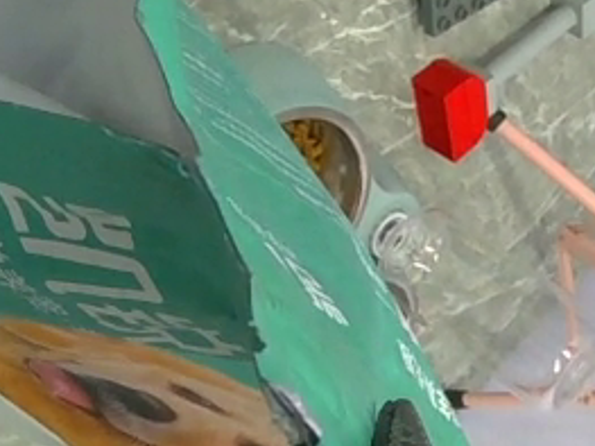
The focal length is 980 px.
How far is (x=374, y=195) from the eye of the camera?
61.6cm

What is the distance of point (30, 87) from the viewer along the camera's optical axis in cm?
12.4

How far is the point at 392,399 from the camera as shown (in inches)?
5.36

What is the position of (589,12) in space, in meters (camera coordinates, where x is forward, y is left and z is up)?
(0.720, -0.219, 0.157)

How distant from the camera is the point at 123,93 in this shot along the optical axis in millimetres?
119

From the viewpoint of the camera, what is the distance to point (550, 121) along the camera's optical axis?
2.694 feet

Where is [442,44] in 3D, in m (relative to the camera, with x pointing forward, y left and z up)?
(0.672, -0.101, 0.122)

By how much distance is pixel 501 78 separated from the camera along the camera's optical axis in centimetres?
69.5

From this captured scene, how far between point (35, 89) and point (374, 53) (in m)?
0.52

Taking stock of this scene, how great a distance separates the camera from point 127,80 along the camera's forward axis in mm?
119

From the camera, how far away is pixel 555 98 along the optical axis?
0.81 m

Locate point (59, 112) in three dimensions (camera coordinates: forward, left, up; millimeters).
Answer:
(122, 28, 13)

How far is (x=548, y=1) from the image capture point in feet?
2.38
